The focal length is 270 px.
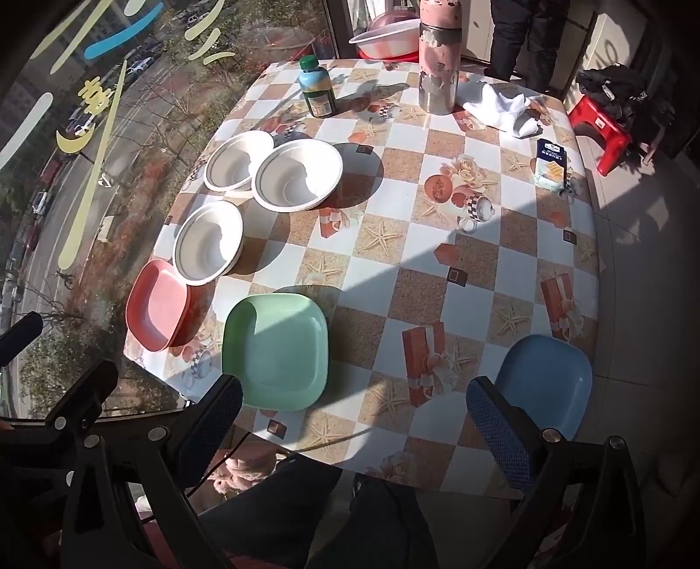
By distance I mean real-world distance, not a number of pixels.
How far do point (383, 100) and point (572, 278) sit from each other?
0.450 metres

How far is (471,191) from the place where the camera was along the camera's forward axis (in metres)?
0.344

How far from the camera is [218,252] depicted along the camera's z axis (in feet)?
1.243

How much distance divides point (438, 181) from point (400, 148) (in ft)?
0.286

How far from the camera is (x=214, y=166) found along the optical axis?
1.270 ft

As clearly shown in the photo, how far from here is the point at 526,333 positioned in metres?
0.290

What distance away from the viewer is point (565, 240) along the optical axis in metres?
0.307

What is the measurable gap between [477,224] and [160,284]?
1.682 ft

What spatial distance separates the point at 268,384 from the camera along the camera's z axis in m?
0.320

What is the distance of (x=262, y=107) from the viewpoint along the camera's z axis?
1.494 ft

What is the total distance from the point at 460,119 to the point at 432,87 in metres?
0.083

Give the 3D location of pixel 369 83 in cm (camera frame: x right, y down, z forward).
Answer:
(4.0, -44.2, 43.2)

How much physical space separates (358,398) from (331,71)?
663 millimetres

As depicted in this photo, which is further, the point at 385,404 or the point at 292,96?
the point at 292,96

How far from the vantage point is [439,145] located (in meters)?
0.370

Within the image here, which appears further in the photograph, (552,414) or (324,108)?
(324,108)

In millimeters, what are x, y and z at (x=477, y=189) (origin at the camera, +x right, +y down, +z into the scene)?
(187, -156, 344)

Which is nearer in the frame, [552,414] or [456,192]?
[552,414]

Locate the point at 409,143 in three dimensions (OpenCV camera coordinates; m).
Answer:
(0.095, -0.245, 0.378)

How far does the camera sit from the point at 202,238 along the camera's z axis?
1.239 feet

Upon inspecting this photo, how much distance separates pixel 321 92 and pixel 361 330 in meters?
0.395
